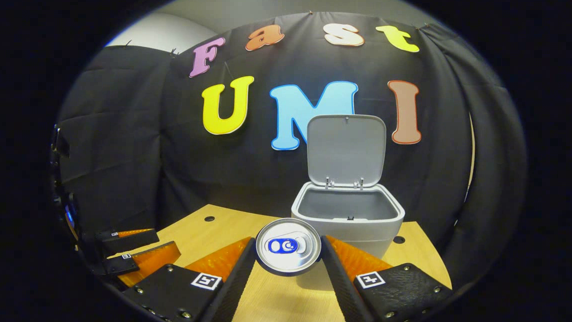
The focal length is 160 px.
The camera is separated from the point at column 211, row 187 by 30 inches.
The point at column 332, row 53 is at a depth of 20 inches.
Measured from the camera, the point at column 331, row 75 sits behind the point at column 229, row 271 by 18 inches.
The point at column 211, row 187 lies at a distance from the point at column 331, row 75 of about 32 inches.
